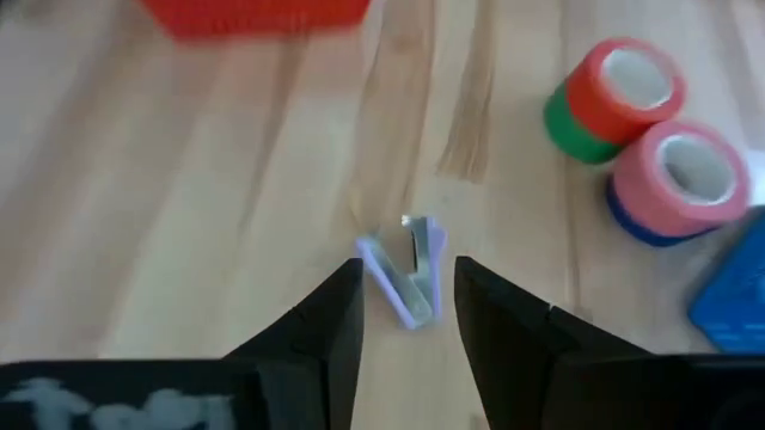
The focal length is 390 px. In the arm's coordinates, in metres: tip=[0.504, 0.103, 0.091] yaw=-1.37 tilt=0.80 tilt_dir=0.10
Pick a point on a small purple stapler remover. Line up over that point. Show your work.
Small purple stapler remover: at (407, 277)
Going straight down, the gripper lands at: (384, 332)
Error right in the image ≈ 0.010 m
Error up in the image ≈ 0.025 m
Image right, in the arm's axes = (cos(yaw), sin(yaw)) = (cos(-1.37), sin(-1.37)) = (0.199, -0.980)
Image up, in the arm's axes = (-sin(yaw), cos(yaw)) = (0.980, 0.199)
Move = error right × image right + error up × image up = 0.010 × (0.199, -0.980) + 0.025 × (0.980, 0.199) = (0.026, -0.005) m
Goal = tip + move = (0.504, 0.103) + (0.026, -0.005) = (0.530, 0.098) m
Length of the move = √(0.026² + (-0.005)²) = 0.026 m
Lined up to begin with (within 0.02 m)? 0.026 ≥ 0.02, so no
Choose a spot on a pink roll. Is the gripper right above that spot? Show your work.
Pink roll: at (681, 179)
Going straight down, the gripper lands at: (384, 332)
Error right in the image ≈ 0.157 m
Error up in the image ≈ 0.075 m
Image right, in the arm's axes = (cos(yaw), sin(yaw)) = (cos(-1.37), sin(-1.37)) = (0.199, -0.980)
Image up, in the arm's axes = (-sin(yaw), cos(yaw)) = (0.980, 0.199)
Move = error right × image right + error up × image up = 0.157 × (0.199, -0.980) + 0.075 × (0.980, 0.199) = (0.105, -0.139) m
Goal = tip + move = (0.504, 0.103) + (0.105, -0.139) = (0.609, -0.036) m
Length of the move = √(0.105² + (-0.139)²) = 0.174 m
Lined up (within 0.02 m)? 0.174 ≥ 0.02, so no
